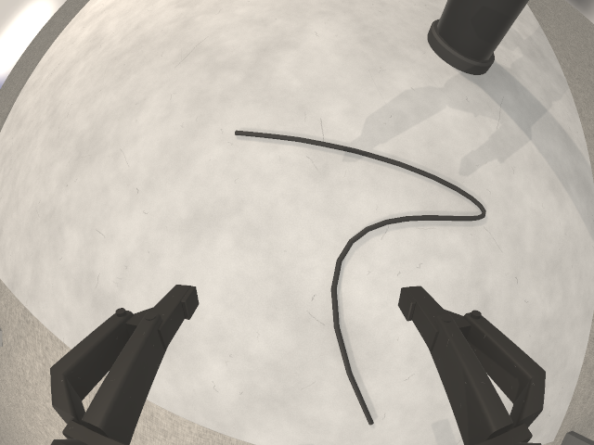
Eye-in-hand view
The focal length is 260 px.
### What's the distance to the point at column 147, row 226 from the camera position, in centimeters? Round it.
21 centimeters

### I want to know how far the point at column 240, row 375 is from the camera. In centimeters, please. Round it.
18 centimeters

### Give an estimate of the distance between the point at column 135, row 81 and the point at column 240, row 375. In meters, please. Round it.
0.35 meters

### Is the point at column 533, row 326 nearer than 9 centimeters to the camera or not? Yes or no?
no

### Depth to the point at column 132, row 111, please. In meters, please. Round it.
0.24 meters

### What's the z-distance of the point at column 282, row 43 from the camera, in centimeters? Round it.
25 centimeters

